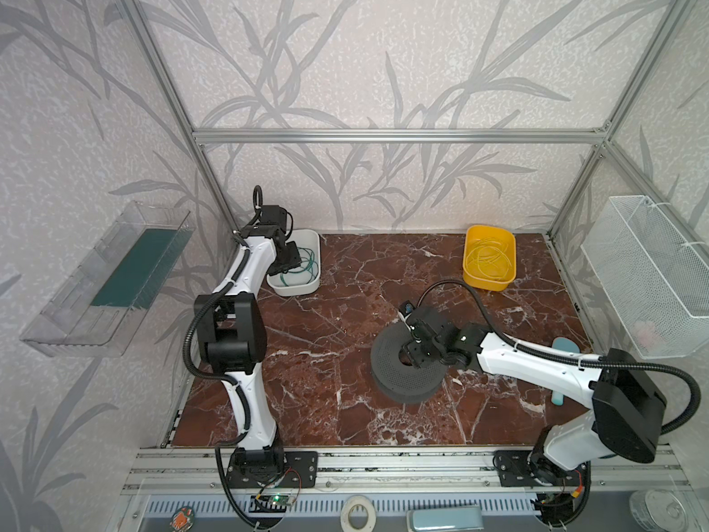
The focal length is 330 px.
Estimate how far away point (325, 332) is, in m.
0.98
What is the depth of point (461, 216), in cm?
123.8
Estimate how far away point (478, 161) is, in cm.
106.6
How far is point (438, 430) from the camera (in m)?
0.81
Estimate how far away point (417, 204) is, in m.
1.19
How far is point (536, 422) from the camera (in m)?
0.82
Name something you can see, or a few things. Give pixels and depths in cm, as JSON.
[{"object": "yellow plastic bin", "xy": [489, 260], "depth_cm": 113.4}, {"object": "yellow cable coil", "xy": [491, 257], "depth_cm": 113.5}]
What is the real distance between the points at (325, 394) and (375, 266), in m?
0.45
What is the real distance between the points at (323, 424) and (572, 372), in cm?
59.1
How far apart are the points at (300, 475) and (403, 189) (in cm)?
86.7
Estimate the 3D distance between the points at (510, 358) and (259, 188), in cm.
68.6
